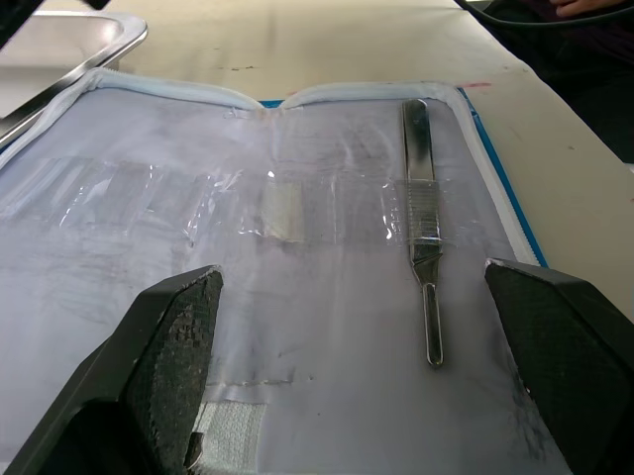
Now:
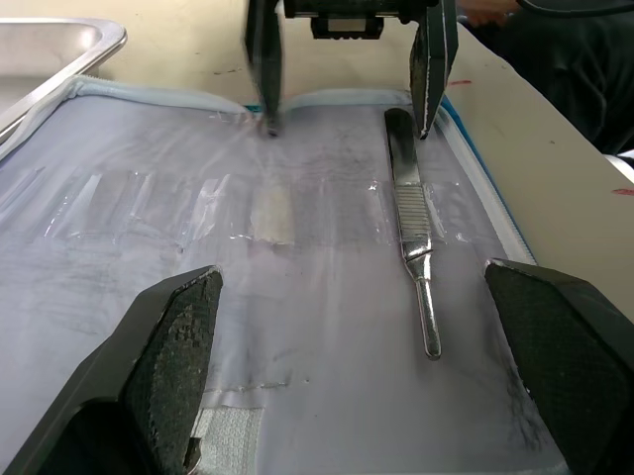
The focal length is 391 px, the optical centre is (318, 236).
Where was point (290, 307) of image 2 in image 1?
[296, 304]
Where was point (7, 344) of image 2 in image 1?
[20, 330]
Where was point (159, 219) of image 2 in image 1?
[171, 212]
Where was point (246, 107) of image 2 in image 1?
[261, 103]
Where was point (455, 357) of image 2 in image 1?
[460, 362]
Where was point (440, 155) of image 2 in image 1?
[455, 153]
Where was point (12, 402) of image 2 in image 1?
[23, 385]
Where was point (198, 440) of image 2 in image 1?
[200, 436]
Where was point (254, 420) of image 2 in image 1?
[256, 415]
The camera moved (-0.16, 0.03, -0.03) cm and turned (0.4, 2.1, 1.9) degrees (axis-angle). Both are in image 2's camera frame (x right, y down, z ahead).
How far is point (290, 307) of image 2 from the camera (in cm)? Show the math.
In image 1: (296, 304)
Lens distortion: small
With the camera's turn undone = (296, 304) rotated by (-0.4, -2.1, -1.9) degrees = (284, 308)
Parallax in x = 284 - 290 = -6 px, too small to triangulate
Depth by eye ~ 10.5 cm
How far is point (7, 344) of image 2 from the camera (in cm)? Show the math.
In image 1: (20, 330)
Lens distortion: small
With the camera's turn undone = (20, 330) rotated by (-0.4, -2.1, -1.9) degrees = (0, 346)
Parallax in x = 0 - 7 = -7 px, too small to triangulate
Depth by eye ~ 9.9 cm
